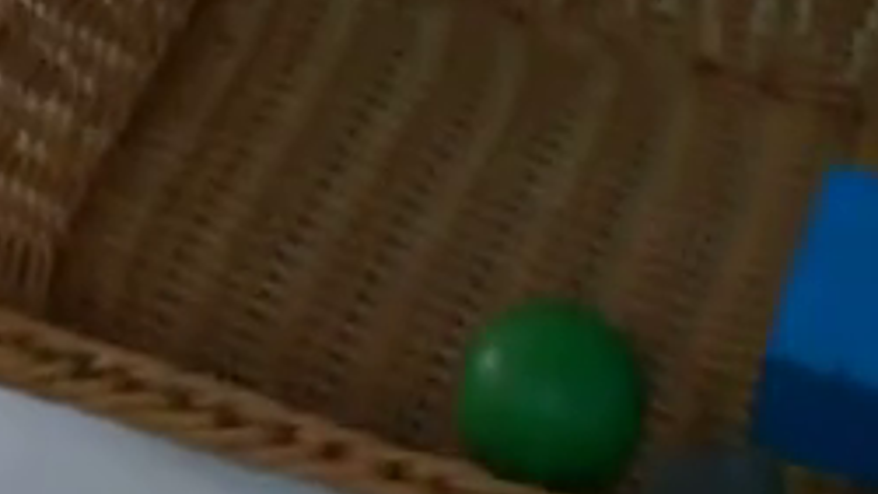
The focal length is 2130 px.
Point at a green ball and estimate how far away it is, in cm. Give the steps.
Position in the image: (550, 383)
Opposite edges: (459, 395), (641, 395)
Size in pixels = 641 − 459 = 182 px
Physical size ≈ 4.1 cm
Distance from the camera = focal length × physical size ÷ size in pixels = 2130 × 4.1 ÷ 182 = 48.0 cm
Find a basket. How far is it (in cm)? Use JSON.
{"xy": [348, 54], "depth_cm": 56.9}
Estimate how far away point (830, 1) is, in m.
0.548
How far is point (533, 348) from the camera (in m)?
0.478
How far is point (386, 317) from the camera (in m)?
0.523
